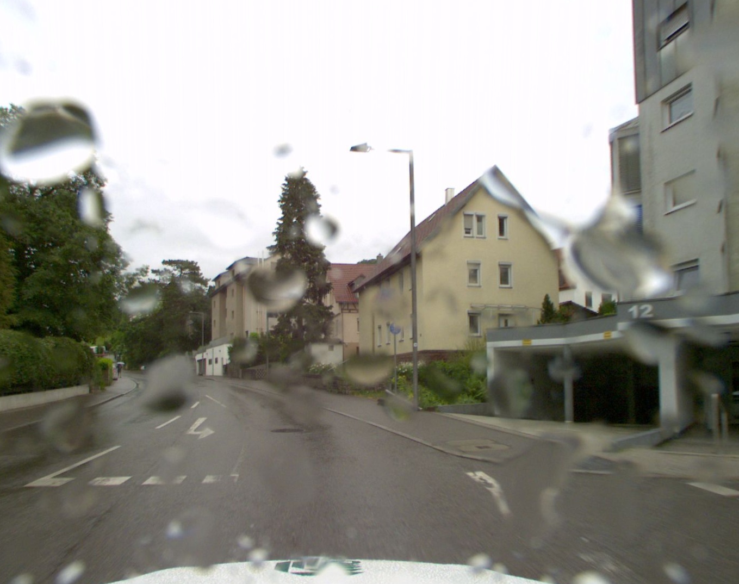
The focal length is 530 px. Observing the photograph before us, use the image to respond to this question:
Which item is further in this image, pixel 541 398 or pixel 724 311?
pixel 541 398

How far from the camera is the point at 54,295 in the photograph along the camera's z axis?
76.2ft

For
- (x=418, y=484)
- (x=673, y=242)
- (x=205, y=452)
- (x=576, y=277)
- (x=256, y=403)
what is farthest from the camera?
(x=576, y=277)

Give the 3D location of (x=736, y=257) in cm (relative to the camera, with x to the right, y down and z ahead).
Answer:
(909, -76, 1464)

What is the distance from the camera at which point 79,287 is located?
24.1 m

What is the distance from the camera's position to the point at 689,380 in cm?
1529

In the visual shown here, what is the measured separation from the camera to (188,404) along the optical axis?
2040 cm

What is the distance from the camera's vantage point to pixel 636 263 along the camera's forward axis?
812 inches

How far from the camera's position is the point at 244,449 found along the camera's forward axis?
30.6ft

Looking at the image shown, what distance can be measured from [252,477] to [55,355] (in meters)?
16.6

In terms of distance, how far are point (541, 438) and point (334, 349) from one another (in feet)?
101

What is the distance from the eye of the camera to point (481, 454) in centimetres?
832

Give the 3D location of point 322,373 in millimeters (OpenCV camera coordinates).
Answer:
(-2722, 4467, 28859)

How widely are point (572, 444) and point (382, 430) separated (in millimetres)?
4089

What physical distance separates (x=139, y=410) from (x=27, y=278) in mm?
12491

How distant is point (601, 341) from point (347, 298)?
112 feet

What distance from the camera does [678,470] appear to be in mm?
6923

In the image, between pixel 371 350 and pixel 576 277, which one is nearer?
pixel 371 350

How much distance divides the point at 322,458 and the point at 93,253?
2108 centimetres

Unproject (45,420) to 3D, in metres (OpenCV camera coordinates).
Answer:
(-9.63, 3.68, 14.33)

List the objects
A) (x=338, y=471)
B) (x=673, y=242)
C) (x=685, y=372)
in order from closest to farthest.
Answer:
(x=338, y=471) < (x=685, y=372) < (x=673, y=242)

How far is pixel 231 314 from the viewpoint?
67.5 m

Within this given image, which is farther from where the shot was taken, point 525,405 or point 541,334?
point 525,405
